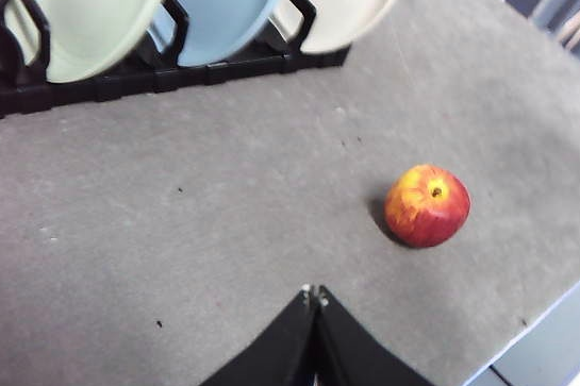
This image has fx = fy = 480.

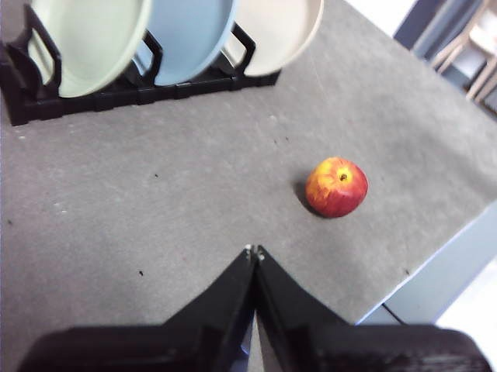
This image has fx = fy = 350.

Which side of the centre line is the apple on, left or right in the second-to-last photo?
right
